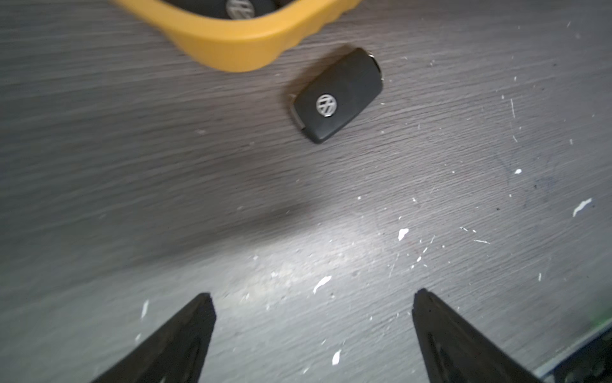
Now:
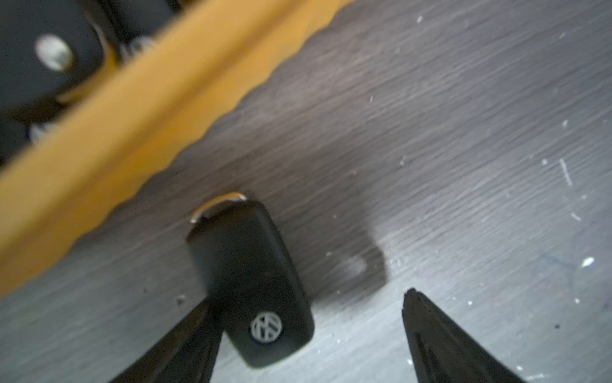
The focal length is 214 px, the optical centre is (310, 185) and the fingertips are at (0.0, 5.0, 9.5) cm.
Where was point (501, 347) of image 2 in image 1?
[465, 210]
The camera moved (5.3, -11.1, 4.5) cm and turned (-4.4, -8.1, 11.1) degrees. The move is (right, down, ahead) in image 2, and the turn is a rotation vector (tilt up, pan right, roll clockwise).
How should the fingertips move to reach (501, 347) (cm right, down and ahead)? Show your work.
In image 1: (465, 210)
Lens distortion: small
Corrected for the turn = (465, 210) rotated by (4.4, 8.1, -11.1) degrees = (517, 158)
Parallax in y = 158 - 347 = -189 px
Pixels from centre = 158 - 185 = -27 px
Depth = (focal length * move down - pixels from centre * move ahead) / parallax = (214 * (-11.1) - (-27) * 4.5) / (-189) = (-2375.4 - (-121.5)) / (-189) = -2253.9 / (-189) = 11.9 cm
Right of the camera: about 10.6 cm
Down from the camera: about 8.4 cm
From the fingertips = (right, down, depth) - fingertips = (10.6, 8.4, 11.9) - (0.0, 5.0, 9.5) = (10.6, 3.4, 2.4) cm
Between the fingers? no
